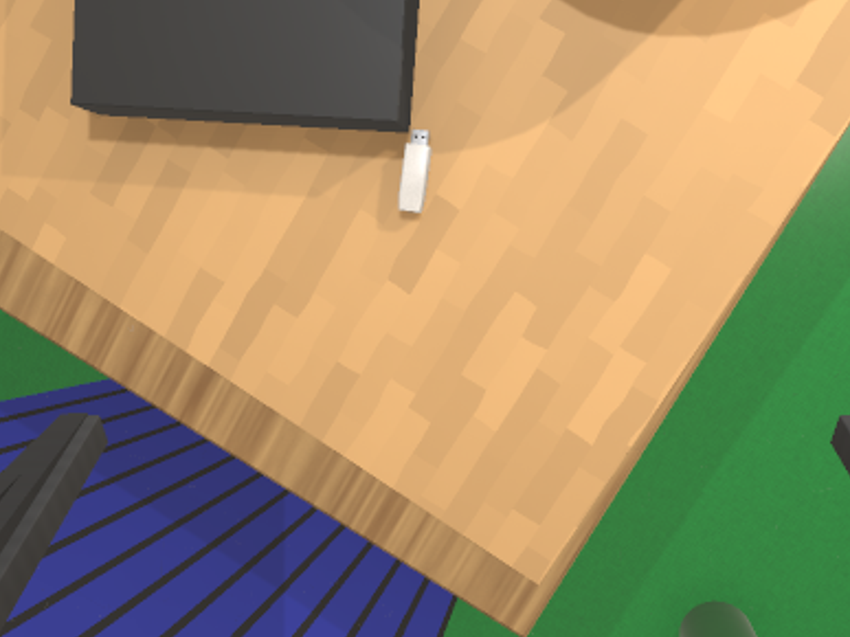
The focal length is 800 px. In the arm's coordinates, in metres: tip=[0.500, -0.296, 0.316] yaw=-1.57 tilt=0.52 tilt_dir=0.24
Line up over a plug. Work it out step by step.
Plug: at (414, 172)
Where the gripper would land: (546, 322)
Offset right in the picture ≈ -0.060 m
Offset up in the picture ≈ 0.068 m
Picture right, in the arm's axes = (cos(yaw), sin(yaw)) = (cos(-1.57), sin(-1.57)) = (0.001, -1.000)
Picture up, in the arm's axes = (-sin(yaw), cos(yaw)) = (1.000, 0.001)
Move = offset right × picture right + offset up × picture up = -0.060 × (0.001, -1.000) + 0.068 × (1.000, 0.001) = (0.068, 0.060) m
Target = tip + move = (0.500, -0.296) + (0.068, 0.060) = (0.568, -0.236) m
Distance to move = √(0.068² + 0.060²) = 0.091 m
Already lined up (within 0.02 m)? 0.091 ≥ 0.02, so no
